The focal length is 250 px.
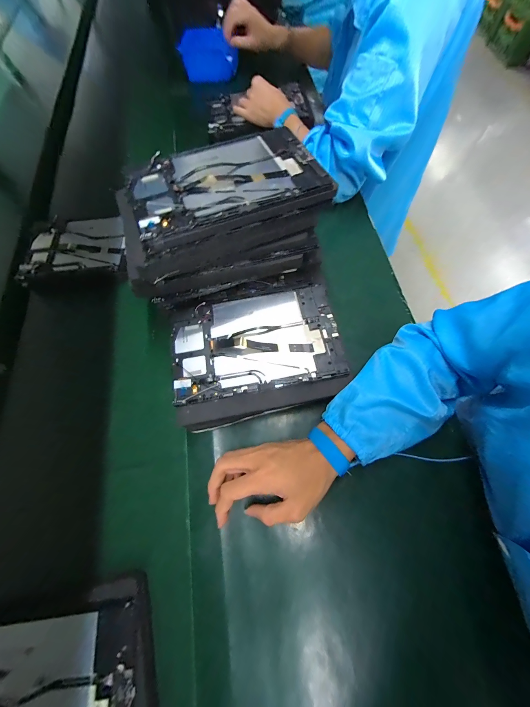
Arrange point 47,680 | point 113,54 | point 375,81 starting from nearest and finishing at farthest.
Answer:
point 47,680, point 375,81, point 113,54

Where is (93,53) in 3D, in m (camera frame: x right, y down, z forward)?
(-0.419, -0.734, 0.614)

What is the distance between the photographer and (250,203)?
0.298 m

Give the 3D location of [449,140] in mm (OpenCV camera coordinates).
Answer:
(1270, -1469, 1729)

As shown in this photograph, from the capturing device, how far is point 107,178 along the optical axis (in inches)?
29.55

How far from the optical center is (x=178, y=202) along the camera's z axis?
0.305 meters

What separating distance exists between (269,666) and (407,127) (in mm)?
788

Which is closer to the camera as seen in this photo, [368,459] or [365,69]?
[368,459]

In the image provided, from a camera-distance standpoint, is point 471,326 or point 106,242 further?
point 106,242

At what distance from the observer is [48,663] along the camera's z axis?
0.889 feet

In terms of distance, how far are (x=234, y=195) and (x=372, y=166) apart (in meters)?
0.297

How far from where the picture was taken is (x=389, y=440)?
0.308 metres

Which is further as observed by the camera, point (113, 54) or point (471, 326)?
point (113, 54)

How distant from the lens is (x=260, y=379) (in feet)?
1.121

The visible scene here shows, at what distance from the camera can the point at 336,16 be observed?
642 mm

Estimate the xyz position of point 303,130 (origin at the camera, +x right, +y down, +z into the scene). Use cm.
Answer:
(7.9, -45.5, 51.3)

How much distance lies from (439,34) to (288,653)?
861mm

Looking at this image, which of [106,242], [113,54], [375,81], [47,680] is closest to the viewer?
[47,680]

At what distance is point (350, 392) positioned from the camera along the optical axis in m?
0.325

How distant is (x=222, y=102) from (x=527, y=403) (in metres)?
0.860

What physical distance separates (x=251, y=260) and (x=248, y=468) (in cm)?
27.0

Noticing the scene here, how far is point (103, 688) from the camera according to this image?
0.257 meters

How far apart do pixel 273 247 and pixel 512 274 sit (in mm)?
2274
